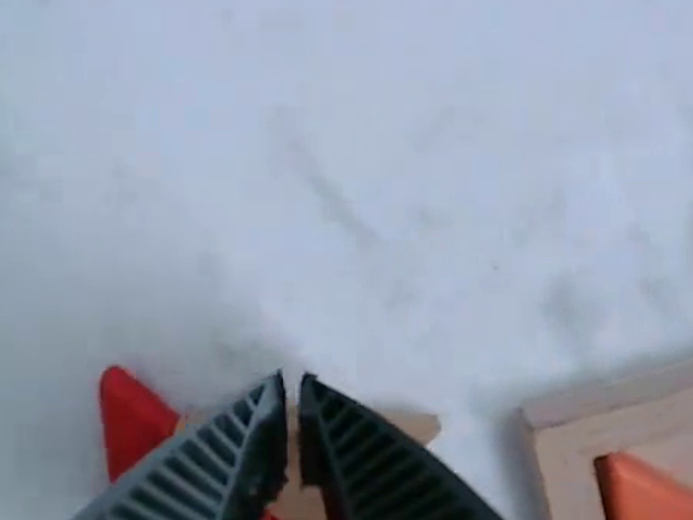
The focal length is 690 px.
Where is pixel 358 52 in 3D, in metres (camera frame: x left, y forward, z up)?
(-0.002, 0.116, 0.035)

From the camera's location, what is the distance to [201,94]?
11.8cm

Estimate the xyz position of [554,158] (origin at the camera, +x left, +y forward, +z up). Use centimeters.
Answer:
(-3.6, 12.1, 1.8)

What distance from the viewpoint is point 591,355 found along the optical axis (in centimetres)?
13.2

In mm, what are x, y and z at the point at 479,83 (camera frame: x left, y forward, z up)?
(-22, 118, 30)

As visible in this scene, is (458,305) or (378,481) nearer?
(378,481)

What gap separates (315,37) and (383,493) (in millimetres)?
73

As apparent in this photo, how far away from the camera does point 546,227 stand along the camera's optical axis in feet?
0.408

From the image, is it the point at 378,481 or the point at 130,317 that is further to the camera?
the point at 130,317

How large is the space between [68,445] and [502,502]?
0.089m

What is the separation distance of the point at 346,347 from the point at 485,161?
0.140ft

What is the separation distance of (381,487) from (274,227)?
0.165ft

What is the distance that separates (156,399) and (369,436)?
48mm

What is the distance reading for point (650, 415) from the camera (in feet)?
0.438

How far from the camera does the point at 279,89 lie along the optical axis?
4.65 inches

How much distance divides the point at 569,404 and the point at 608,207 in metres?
0.039

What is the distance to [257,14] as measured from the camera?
115 millimetres

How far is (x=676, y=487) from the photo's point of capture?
13.6 centimetres

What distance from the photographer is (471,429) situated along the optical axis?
0.136 metres

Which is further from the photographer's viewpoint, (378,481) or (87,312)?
(87,312)

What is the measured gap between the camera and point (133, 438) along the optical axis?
0.434 feet
